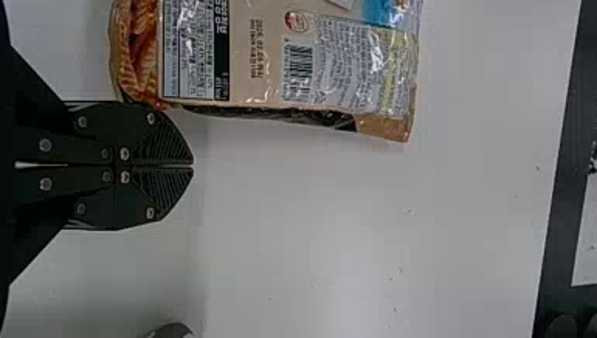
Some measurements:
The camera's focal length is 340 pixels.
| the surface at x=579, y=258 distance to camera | 1.834 m |
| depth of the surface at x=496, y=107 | 0.334 m |
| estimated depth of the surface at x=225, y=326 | 0.238 m |
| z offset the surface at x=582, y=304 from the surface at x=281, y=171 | 1.658 m |
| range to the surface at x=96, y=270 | 0.200 m |
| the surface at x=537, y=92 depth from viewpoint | 0.359 m |
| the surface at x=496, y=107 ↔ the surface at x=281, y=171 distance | 0.238 m |
